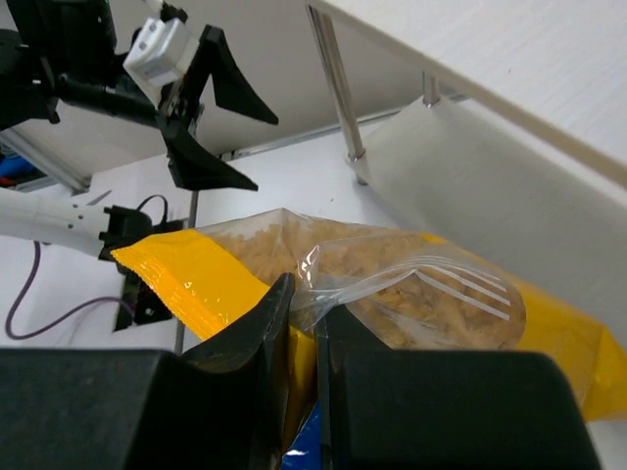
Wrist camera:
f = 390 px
Give me the depth of the surface at column 239, row 100.
Answer:
Roughly 43.4 cm.
Is the surface at column 152, row 39 set back farther from the camera than the surface at column 59, row 234?
Answer:
No.
Could you check if the surface at column 344, row 41 is closer to the camera than 30 cm?
Answer:
No.
What's the camera's distance to the surface at column 181, row 187?
Answer:
Roughly 40.6 cm.
At what distance from the camera does the surface at column 248, row 102 appear?
Answer:
Roughly 43.3 cm.
How far does the camera sit from the surface at column 67, row 72?
Answer:
Roughly 34.2 cm.
Q: distance between the surface at column 67, row 72 and the surface at column 239, row 100?
Answer:
Roughly 16.4 cm.
